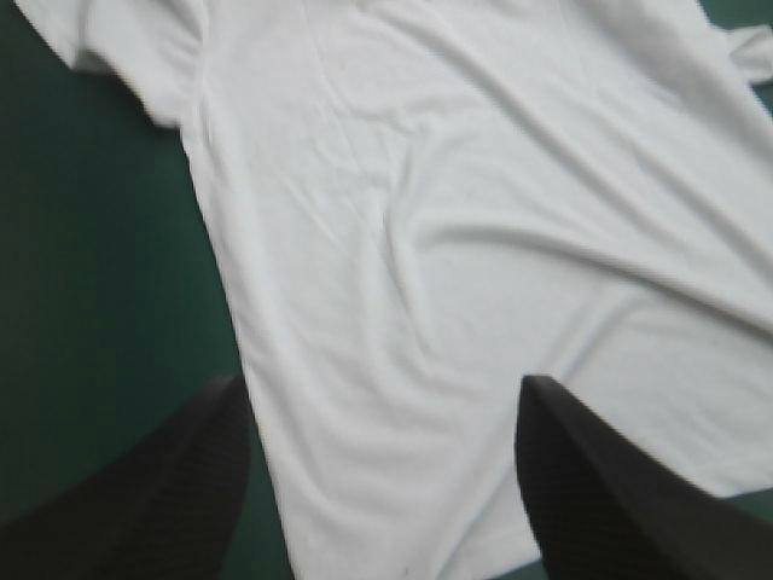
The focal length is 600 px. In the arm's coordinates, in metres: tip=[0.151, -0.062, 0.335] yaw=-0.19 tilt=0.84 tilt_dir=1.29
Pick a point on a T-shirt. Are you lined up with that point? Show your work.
T-shirt: at (483, 218)
Going straight down, the gripper lands at: (341, 521)
Offset right in the picture ≈ 0.107 m
Offset up in the picture ≈ 0.214 m
Picture right, in the arm's axes = (cos(yaw), sin(yaw)) = (cos(-0.19), sin(-0.19)) = (0.982, -0.189)
Picture up, in the arm's axes = (-sin(yaw), cos(yaw)) = (0.189, 0.982)
Move = offset right × picture right + offset up × picture up = 0.107 × (0.982, -0.189) + 0.214 × (0.189, 0.982) = (0.146, 0.190) m
Goal = tip + move = (0.151, -0.062) + (0.146, 0.190) = (0.297, 0.128) m
Distance to move = √(0.146² + 0.190²) = 0.240 m
Lined up (within 0.02 m)? 0.240 ≥ 0.02, so no
